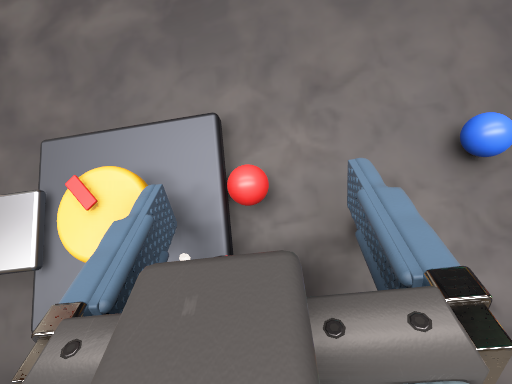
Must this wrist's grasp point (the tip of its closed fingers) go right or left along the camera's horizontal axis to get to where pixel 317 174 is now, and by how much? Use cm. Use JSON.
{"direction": "right", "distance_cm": 4.0}

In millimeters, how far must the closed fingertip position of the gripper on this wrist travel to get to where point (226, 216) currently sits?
34

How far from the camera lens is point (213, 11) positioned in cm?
22.9

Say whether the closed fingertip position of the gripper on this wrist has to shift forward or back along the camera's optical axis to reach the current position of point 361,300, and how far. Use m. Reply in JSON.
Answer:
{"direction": "back", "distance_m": 0.090}

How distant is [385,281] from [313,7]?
7.99 inches

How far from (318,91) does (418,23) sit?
85 millimetres

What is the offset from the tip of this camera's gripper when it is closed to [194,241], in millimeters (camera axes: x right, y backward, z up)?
(-38, -22, -29)

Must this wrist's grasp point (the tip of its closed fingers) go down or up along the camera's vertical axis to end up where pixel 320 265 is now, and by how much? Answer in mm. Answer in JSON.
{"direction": "down", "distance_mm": 44}

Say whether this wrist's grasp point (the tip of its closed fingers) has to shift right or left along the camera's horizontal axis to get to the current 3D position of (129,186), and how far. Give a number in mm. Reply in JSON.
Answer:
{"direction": "left", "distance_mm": 70}

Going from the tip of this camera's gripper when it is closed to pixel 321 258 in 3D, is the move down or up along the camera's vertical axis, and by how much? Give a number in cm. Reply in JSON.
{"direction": "down", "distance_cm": 4.0}

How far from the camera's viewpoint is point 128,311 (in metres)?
0.049

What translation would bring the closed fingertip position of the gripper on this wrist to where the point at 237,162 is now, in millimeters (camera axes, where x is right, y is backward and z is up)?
(-13, -43, 21)

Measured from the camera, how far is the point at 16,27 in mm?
251

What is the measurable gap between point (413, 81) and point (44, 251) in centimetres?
26.7

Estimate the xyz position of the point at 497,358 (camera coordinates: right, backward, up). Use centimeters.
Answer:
(5.5, -6.7, -3.8)

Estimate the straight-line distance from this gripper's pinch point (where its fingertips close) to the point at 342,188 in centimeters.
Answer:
6.3

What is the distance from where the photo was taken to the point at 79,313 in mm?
89

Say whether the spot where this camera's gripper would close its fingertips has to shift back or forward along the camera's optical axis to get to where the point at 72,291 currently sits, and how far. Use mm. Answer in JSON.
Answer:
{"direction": "back", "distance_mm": 60}

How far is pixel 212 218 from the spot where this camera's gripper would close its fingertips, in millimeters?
39

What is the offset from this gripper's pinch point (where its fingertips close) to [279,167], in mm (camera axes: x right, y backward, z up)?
(15, -39, 17)
